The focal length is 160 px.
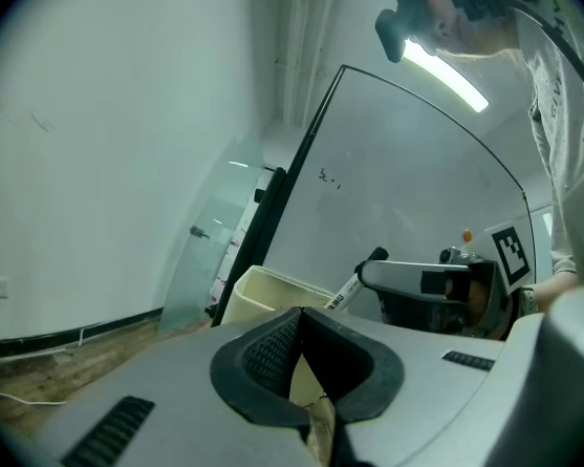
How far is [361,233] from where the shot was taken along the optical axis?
270 mm

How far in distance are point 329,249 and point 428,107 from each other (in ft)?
2.383

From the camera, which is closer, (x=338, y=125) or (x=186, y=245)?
(x=338, y=125)

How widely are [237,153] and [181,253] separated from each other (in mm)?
1504

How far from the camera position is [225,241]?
2437 millimetres

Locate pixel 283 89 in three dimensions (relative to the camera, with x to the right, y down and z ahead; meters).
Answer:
(-0.177, -2.500, 2.185)

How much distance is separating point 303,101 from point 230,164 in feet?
5.802

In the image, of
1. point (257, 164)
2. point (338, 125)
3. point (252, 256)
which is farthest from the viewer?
point (257, 164)

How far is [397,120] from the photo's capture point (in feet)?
1.163

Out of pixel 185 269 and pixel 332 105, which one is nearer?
pixel 332 105

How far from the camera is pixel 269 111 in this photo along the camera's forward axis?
2.425m

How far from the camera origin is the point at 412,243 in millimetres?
268

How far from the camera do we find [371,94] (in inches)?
14.91

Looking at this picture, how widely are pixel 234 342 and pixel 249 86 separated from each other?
2.553 metres

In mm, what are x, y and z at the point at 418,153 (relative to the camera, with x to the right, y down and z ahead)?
(341, -216, 326)

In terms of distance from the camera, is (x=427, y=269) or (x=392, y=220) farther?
(x=392, y=220)

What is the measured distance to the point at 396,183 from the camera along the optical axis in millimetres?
299

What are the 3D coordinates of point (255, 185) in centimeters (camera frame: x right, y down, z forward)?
(-65.9, -85.9, 272.8)

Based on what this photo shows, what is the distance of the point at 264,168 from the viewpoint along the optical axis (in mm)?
2884

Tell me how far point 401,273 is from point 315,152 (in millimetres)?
285

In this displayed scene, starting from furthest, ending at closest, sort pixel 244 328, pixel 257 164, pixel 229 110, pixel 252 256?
pixel 257 164 → pixel 229 110 → pixel 252 256 → pixel 244 328

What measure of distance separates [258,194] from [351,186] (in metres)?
0.180

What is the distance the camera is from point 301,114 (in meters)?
2.603
